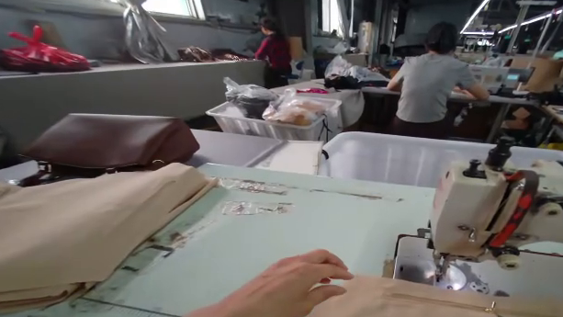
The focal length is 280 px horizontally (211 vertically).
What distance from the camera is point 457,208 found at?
0.231m

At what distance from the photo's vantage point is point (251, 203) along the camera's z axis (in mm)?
570

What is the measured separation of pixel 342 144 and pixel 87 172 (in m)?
0.840

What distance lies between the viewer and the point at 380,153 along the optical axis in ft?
4.209

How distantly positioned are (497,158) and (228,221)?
433mm

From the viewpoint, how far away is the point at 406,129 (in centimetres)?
177.5

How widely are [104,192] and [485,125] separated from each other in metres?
2.505

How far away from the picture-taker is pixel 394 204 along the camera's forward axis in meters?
0.525

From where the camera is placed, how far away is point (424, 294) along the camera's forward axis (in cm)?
29.2

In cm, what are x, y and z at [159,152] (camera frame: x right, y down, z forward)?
(-29.0, -0.8, 81.2)

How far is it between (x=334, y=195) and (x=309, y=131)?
102.8 centimetres

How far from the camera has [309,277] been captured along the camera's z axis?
0.769ft

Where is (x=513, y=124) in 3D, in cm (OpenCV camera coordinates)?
(269.7, -58.6, 300.9)

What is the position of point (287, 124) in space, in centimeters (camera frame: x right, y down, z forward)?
(4.2, -21.5, 152.1)

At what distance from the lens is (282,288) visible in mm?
221

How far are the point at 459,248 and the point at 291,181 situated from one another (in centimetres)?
44.3

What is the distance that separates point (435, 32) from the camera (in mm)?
1577
